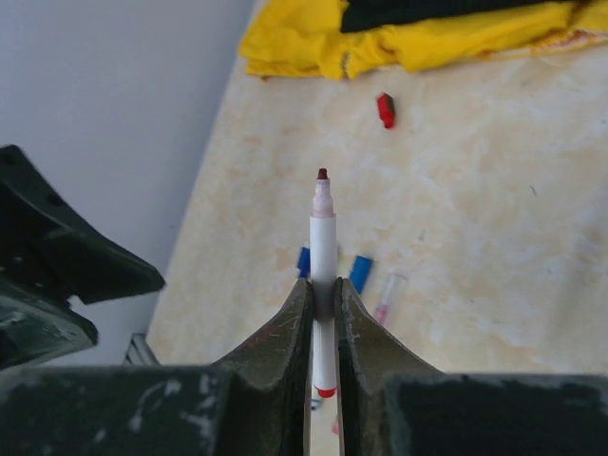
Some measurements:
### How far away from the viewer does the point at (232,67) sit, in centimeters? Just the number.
77.2

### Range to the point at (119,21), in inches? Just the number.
26.2

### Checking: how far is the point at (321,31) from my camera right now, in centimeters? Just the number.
46.6

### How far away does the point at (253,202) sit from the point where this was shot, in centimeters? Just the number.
55.4

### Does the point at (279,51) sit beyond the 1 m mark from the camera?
no

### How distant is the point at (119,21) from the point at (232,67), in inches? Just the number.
7.5

